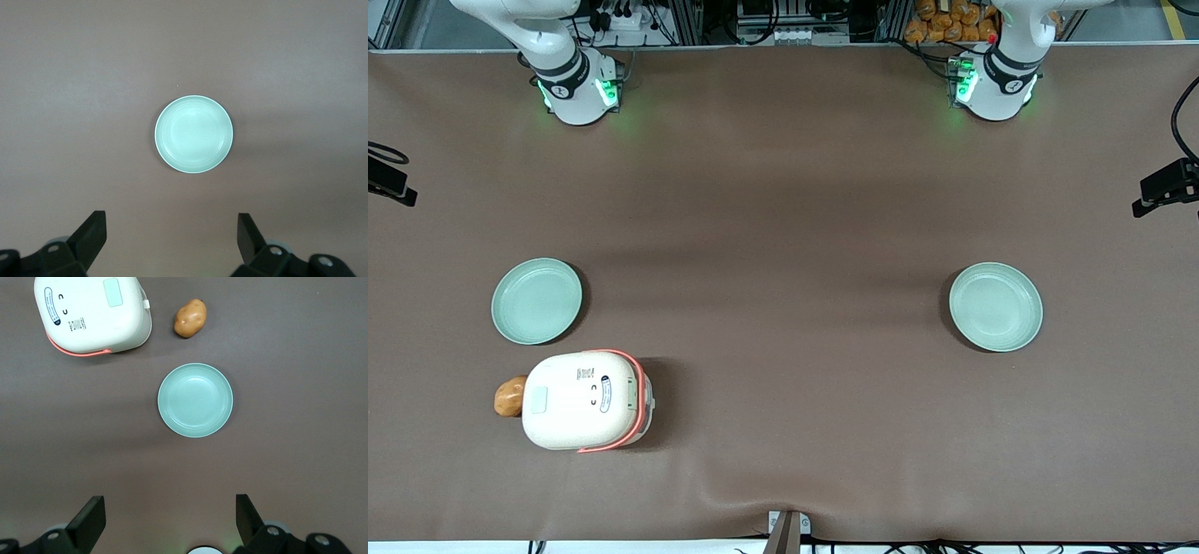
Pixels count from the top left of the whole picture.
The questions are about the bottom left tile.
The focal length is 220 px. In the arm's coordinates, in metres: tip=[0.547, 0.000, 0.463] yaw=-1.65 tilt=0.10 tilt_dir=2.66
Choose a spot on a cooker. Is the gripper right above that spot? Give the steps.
Cooker: at (93, 314)
Going straight down, the gripper lands at: (190, 398)
Error right in the image ≈ -0.168 m
Error up in the image ≈ 0.178 m
Image right, in the arm's axes = (cos(yaw), sin(yaw)) = (cos(-1.65), sin(-1.65)) = (-0.079, -0.997)
Image up, in the arm's axes = (-sin(yaw), cos(yaw)) = (0.997, -0.079)
Move = error right × image right + error up × image up = -0.168 × (-0.079, -0.997) + 0.178 × (0.997, -0.079) = (0.191, 0.153) m
New position = tip + move = (0.547, 0.000) + (0.191, 0.153) = (0.738, 0.153) m
Distance to move = √(0.191² + 0.153²) = 0.245 m
Lined up (within 0.02 m)? 0.245 ≥ 0.02, so no
